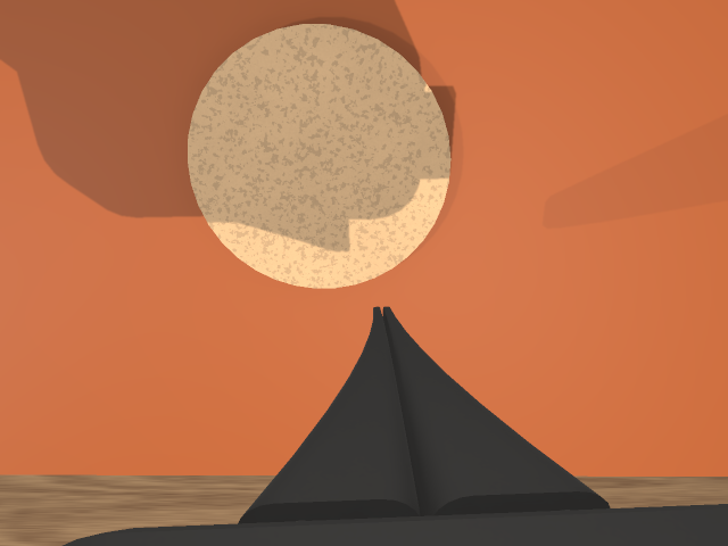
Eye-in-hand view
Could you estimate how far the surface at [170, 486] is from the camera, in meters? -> Its depth is about 0.643 m.
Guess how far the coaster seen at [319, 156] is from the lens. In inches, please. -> 6.8 in from the camera.
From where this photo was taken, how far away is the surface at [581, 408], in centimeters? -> That's 23.3 cm.
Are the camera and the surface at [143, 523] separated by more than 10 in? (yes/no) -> yes
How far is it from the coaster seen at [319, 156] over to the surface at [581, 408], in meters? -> Somewhere around 0.181 m.
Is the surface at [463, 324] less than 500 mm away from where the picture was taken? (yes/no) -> yes
